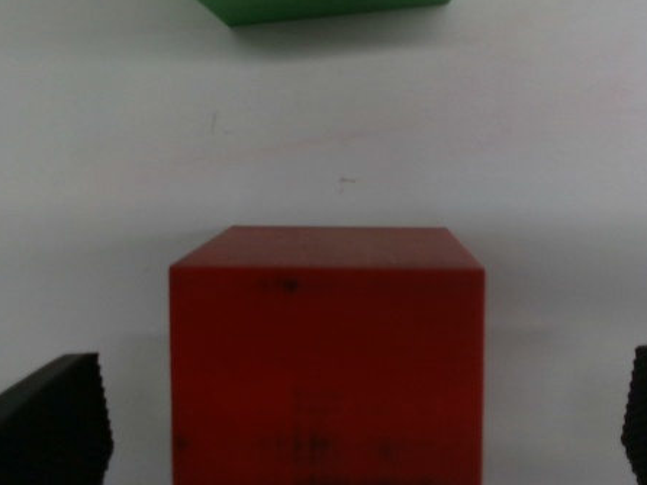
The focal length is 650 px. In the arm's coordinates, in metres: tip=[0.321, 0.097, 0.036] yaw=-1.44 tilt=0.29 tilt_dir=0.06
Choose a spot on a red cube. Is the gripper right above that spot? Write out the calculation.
Red cube: pixel (325, 355)
Spot straight below the gripper: (374, 404)
Gap right in the picture ≈ -0.008 m
Gap up in the picture ≈ 0.015 m
Picture right, in the arm's axes = (cos(yaw), sin(yaw)) = (cos(-1.44), sin(-1.44)) = (0.130, -0.991)
Picture up, in the arm's axes = (-sin(yaw), cos(yaw)) = (0.991, 0.130)
Move = gap right × picture right + gap up × picture up = -0.008 × (0.130, -0.991) + 0.015 × (0.991, 0.130) = (0.014, 0.010) m
Goal = tip + move = (0.321, 0.097) + (0.014, 0.010) = (0.335, 0.107) m
Distance to move = √(0.014² + 0.010²) = 0.017 m
Lined up (within 0.02 m)? 0.017 < 0.02, so yes
